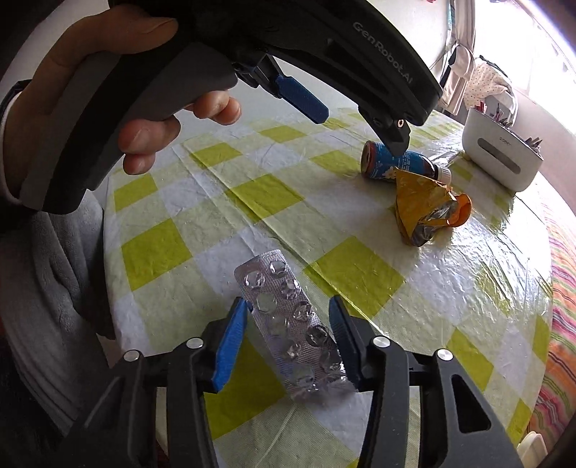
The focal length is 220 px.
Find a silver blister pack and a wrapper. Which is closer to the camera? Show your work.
Silver blister pack: at (288, 324), depth: about 10.7 cm
Wrapper: at (418, 205), depth: about 16.7 cm
Compare the depths: 10.7 < 16.7
Closer: silver blister pack
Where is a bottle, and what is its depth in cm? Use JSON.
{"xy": [382, 167], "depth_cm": 20.6}
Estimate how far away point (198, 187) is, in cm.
21.2
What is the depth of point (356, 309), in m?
0.132
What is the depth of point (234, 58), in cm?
7.2
